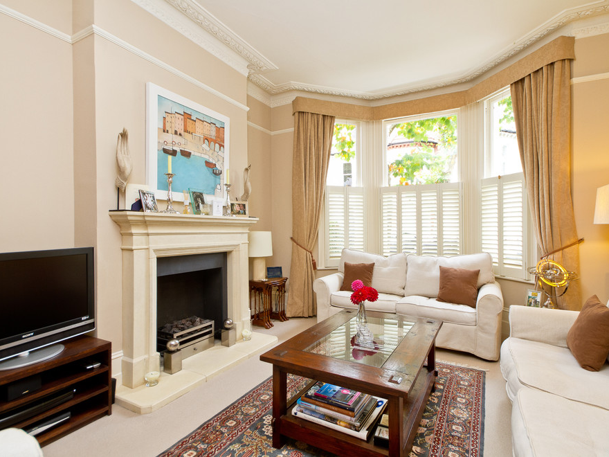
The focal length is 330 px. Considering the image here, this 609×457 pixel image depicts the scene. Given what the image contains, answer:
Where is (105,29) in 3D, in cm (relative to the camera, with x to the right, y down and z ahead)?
(-147, -147, 245)

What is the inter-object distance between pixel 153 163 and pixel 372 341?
2229 mm

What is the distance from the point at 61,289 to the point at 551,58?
4568mm

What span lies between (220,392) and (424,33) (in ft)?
12.5

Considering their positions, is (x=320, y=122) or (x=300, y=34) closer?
(x=300, y=34)

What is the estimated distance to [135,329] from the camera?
249cm

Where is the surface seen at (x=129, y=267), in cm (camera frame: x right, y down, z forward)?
(-132, 29, 250)

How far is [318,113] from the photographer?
458cm

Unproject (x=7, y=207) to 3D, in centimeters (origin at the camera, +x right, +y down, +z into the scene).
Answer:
(-199, -14, 224)

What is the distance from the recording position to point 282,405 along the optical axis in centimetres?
187

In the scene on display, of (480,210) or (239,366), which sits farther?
(480,210)

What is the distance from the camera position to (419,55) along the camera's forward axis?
3.71 meters

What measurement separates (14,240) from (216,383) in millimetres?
1752

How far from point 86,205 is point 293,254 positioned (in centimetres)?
264

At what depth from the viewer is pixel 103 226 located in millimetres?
2433

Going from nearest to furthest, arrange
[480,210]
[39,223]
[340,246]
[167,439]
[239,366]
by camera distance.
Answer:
1. [167,439]
2. [39,223]
3. [239,366]
4. [480,210]
5. [340,246]

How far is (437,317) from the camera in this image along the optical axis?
10.5ft

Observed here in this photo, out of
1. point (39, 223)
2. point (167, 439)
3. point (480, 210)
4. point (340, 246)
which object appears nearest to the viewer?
point (167, 439)

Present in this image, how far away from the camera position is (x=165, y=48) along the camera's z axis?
114 inches

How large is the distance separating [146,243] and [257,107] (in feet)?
9.04

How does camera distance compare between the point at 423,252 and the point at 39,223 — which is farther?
the point at 423,252

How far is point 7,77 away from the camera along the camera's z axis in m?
2.24

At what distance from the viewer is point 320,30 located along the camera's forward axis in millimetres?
3293
